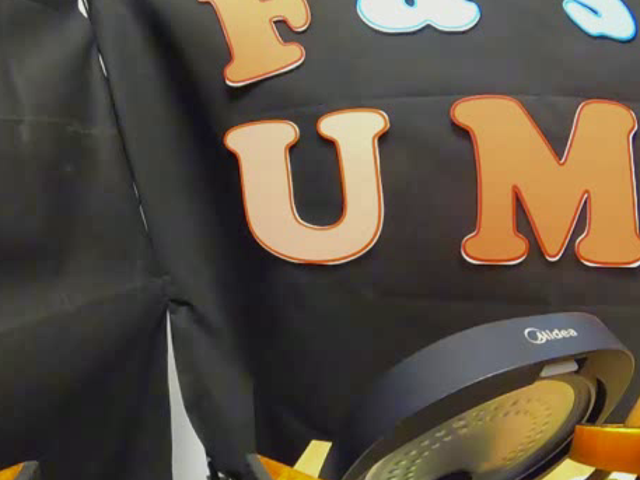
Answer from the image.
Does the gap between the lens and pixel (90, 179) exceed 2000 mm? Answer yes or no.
No
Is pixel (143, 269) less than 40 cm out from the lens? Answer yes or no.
No
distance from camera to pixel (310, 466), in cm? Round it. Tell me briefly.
From the lens, pixel (310, 466) is about 66 cm away.
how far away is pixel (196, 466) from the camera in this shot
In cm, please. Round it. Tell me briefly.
Pixel (196, 466) is at a depth of 117 cm.
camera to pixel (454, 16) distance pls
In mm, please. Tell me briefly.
Along the camera's viewing axis, pixel (454, 16) is 740 mm out.
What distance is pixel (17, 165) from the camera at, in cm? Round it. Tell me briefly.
From the lens, pixel (17, 165) is about 63 cm away.
